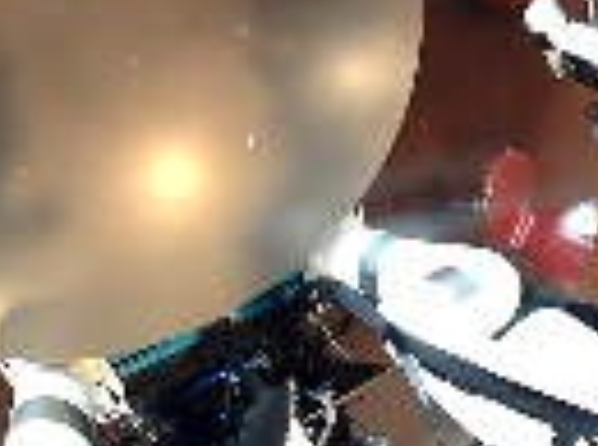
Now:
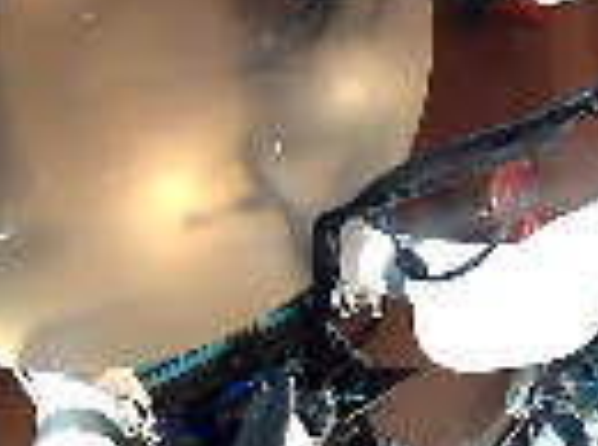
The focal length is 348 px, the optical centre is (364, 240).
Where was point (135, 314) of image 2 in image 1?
[110, 304]
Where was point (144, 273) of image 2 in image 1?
[119, 264]
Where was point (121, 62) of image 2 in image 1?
[101, 52]
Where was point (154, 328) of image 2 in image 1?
[131, 319]
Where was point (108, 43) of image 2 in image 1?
[88, 33]
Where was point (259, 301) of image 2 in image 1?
[236, 291]
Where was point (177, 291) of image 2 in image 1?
[151, 283]
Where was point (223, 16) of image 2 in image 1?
[206, 5]
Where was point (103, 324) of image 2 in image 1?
[79, 313]
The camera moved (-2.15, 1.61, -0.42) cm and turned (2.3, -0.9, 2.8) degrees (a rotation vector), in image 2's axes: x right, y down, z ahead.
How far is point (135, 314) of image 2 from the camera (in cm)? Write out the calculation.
In image 1: (110, 304)
Lens distortion: too large to triangulate
Depth ≈ 32.1 cm
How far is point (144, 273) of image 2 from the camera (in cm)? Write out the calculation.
In image 1: (119, 264)
Lens distortion: too large to triangulate
Depth ≈ 32.4 cm
